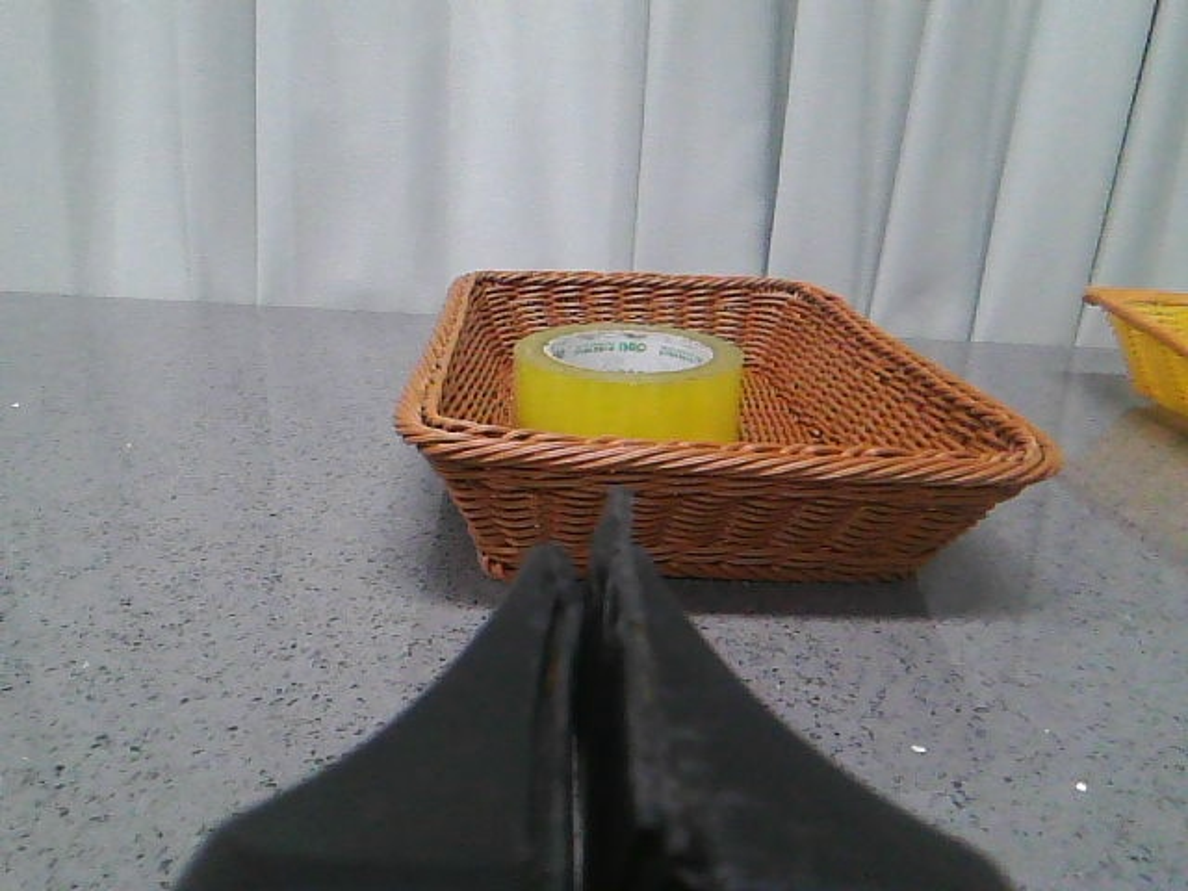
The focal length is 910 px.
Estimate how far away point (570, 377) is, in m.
0.394
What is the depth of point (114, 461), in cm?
44.0
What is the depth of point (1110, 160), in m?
0.764
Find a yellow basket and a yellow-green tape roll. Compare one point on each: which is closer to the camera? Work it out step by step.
Yellow basket: at (1148, 320), depth ≈ 57.8 cm
Yellow-green tape roll: at (604, 379), depth ≈ 38.9 cm
Comparison: 38.9 < 57.8
Answer: yellow-green tape roll
